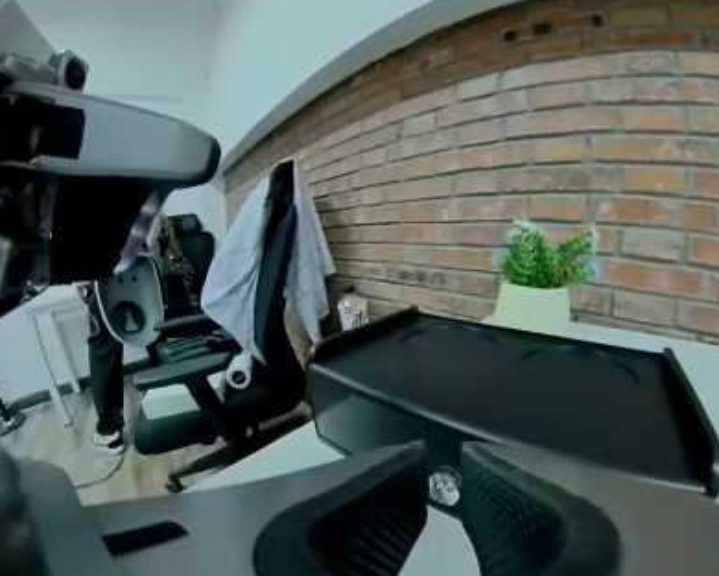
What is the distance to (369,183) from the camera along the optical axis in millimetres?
885

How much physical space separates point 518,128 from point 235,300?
1019 mm

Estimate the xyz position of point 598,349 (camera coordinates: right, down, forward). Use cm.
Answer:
(18.1, 4.8, 15.9)

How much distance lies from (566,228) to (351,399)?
0.520 metres

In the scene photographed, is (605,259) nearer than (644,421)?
No

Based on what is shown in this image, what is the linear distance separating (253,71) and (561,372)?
1768 millimetres

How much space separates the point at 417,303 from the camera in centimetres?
79.2

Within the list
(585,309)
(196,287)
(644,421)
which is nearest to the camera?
(644,421)

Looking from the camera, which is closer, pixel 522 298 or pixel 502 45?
pixel 522 298

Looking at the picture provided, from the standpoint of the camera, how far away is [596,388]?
0.396ft

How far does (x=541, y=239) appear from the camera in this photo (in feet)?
1.255

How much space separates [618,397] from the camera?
0.107 meters

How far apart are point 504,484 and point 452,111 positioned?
0.762 meters

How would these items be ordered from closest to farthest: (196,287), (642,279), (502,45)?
1. (642,279)
2. (502,45)
3. (196,287)

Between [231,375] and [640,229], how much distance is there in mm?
1184

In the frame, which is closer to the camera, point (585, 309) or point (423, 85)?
point (585, 309)

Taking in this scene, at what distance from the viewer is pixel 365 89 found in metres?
0.842

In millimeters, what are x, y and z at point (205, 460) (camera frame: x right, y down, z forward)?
(-675, 688, 1027)

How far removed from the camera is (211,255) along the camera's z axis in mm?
2277

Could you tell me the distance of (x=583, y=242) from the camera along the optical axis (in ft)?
1.135

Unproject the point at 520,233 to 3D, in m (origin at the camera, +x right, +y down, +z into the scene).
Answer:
(0.257, -0.093, 0.393)

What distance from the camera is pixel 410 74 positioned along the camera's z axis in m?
0.691

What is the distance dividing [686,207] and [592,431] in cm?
50.3
